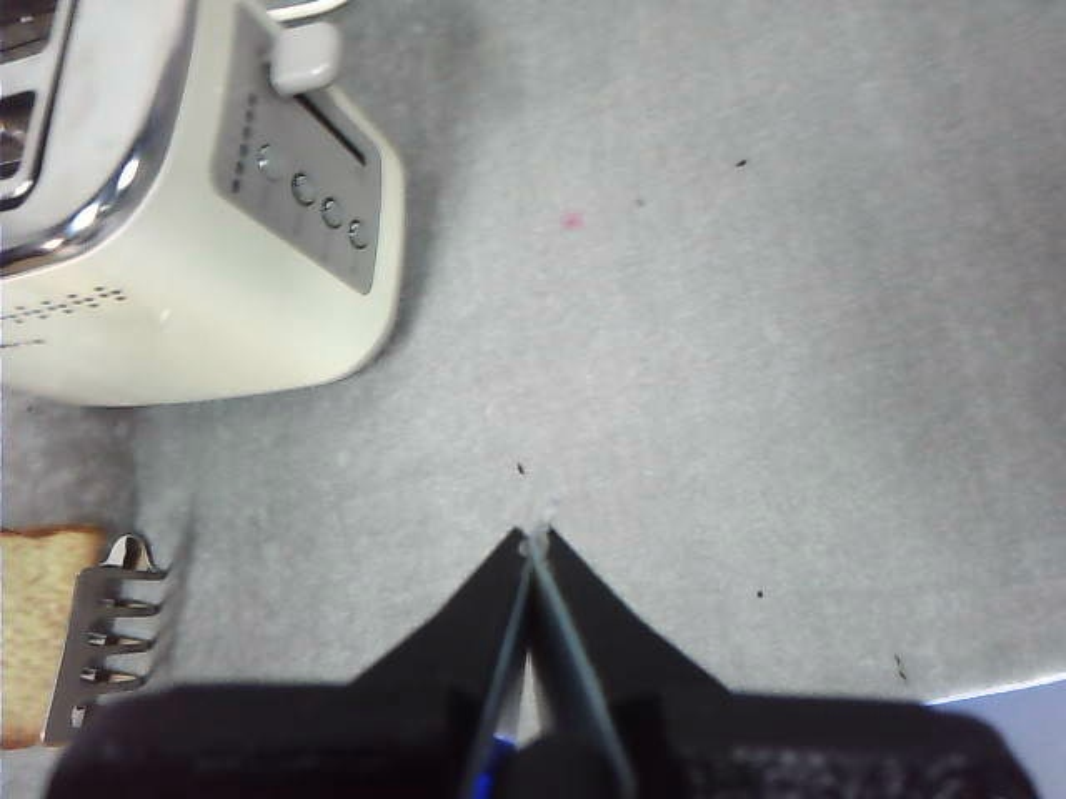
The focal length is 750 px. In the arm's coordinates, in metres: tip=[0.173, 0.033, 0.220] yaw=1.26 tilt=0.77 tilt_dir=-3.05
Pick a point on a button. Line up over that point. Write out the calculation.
Button: at (302, 183)
Spot straight below the gripper: (714, 606)
Gap right in the image ≈ -0.148 m
Gap up in the image ≈ 0.169 m
Image right, in the arm's axes = (cos(yaw), sin(yaw)) = (cos(1.26), sin(1.26)) = (0.306, 0.952)
Image up, in the arm's axes = (-sin(yaw), cos(yaw)) = (-0.952, 0.306)
Move = gap right × image right + gap up × image up = -0.148 × (0.306, 0.952) + 0.169 × (-0.952, 0.306) = (-0.206, -0.089) m
Goal = tip + move = (0.173, 0.033) + (-0.206, -0.089) = (-0.033, -0.056) m
Length of the move = √((-0.206)² + (-0.089)²) = 0.224 m
Lined up before the move (within 0.02 m)? 0.224 ≥ 0.02, so no
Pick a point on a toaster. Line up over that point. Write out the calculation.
Toaster: at (202, 198)
Spot straight below the gripper: (714, 606)
Gap right in the image ≈ -0.151 m
Gap up in the image ≈ 0.134 m
Image right, in the arm's axes = (cos(yaw), sin(yaw)) = (cos(1.26), sin(1.26)) = (0.306, 0.952)
Image up, in the arm's axes = (-sin(yaw), cos(yaw)) = (-0.952, 0.306)
Move = gap right × image right + gap up × image up = -0.151 × (0.306, 0.952) + 0.134 × (-0.952, 0.306) = (-0.174, -0.103) m
Goal = tip + move = (0.173, 0.033) + (-0.174, -0.103) = (-0.001, -0.070) m
Length of the move = √((-0.174)² + (-0.103)²) = 0.202 m
Lined up before the move (within 0.02 m)? 0.202 ≥ 0.02, so no
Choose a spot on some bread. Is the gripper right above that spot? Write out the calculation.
Bread: at (42, 558)
Spot straight below the gripper: (714, 606)
Gap right in the image ≈ -0.362 m
Gap up in the image ≈ 0.025 m
Image right, in the arm's axes = (cos(yaw), sin(yaw)) = (cos(1.26), sin(1.26)) = (0.306, 0.952)
Image up, in the arm's axes = (-sin(yaw), cos(yaw)) = (-0.952, 0.306)
Move = gap right × image right + gap up × image up = -0.362 × (0.306, 0.952) + 0.025 × (-0.952, 0.306) = (-0.135, -0.337) m
Goal = tip + move = (0.173, 0.033) + (-0.135, -0.337) = (0.038, -0.304) m
Length of the move = √((-0.135)² + (-0.337)²) = 0.363 m
Lined up (within 0.02 m)? 0.363 ≥ 0.02, so no
